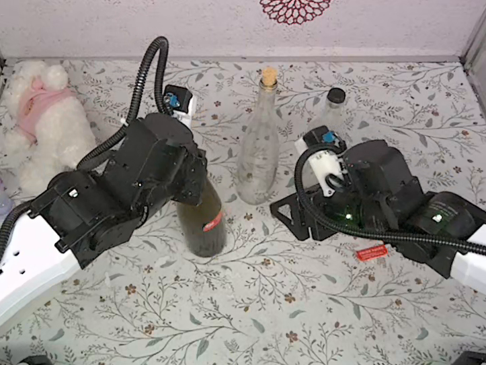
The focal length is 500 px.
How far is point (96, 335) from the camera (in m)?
0.833
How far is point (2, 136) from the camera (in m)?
1.075
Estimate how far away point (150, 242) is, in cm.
94.2
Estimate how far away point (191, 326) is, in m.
0.845
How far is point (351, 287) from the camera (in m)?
0.884
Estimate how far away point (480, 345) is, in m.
0.823
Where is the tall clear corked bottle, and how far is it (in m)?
(253, 184), 1.022 m
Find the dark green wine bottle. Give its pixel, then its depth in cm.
(203, 226), 80.8 cm
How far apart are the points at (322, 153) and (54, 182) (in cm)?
36.3
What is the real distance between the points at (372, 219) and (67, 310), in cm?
54.7
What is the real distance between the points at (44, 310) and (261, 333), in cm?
37.2
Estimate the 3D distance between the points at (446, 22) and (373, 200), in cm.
77.4
